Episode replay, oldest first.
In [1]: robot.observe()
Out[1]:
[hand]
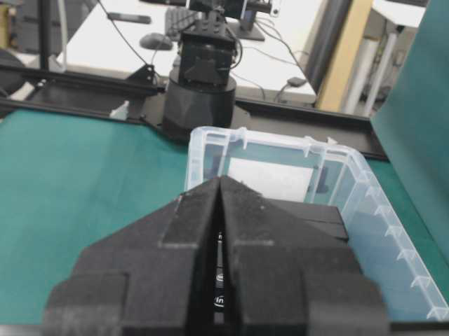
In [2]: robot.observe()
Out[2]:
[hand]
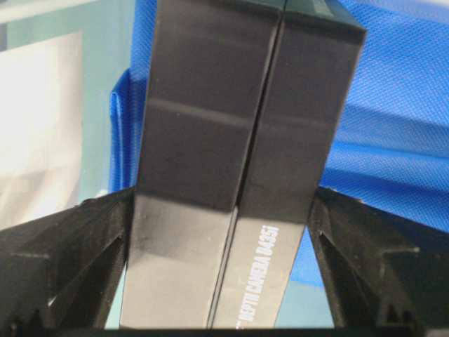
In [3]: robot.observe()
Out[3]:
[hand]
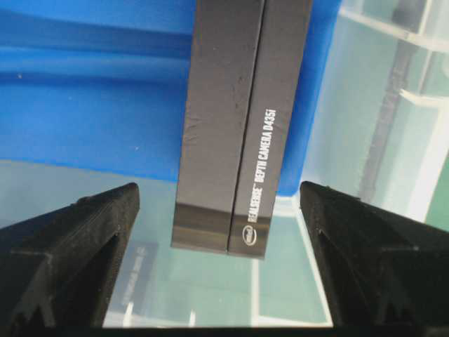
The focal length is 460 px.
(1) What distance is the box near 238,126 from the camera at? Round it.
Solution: approximately 22 cm
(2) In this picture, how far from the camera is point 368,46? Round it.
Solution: approximately 24 cm
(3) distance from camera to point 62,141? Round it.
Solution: approximately 32 cm
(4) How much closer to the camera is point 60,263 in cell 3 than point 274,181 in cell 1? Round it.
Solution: 40 cm
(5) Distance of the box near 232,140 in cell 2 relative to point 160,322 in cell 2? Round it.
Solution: approximately 7 cm
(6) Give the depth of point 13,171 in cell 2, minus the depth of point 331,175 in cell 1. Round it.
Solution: -36 cm
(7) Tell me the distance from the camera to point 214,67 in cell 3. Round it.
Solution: approximately 21 cm
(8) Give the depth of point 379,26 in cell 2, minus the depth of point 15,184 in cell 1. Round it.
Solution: -36 cm
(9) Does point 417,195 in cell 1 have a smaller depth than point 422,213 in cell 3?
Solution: no
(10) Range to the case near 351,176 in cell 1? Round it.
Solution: approximately 48 cm
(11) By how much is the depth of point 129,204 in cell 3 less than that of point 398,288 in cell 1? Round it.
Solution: 23 cm
